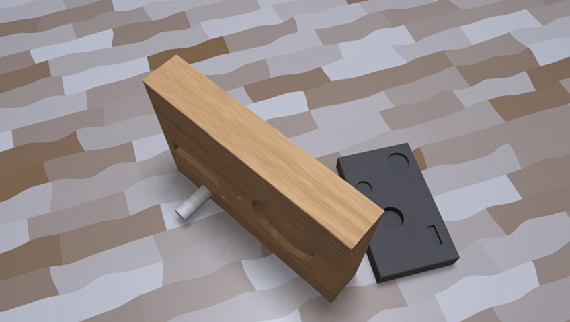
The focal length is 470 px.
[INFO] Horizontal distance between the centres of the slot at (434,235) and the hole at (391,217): 3.3 centimeters
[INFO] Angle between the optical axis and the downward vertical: 30 deg
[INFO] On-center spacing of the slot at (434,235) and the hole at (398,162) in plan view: 6.5 centimeters
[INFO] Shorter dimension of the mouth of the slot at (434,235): 0.6 centimeters
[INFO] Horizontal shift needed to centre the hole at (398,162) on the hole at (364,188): 3.7 centimeters
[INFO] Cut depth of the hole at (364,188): 0.3 centimeters
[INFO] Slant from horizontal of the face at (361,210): 0 deg
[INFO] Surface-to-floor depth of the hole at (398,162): 0.3 centimeters
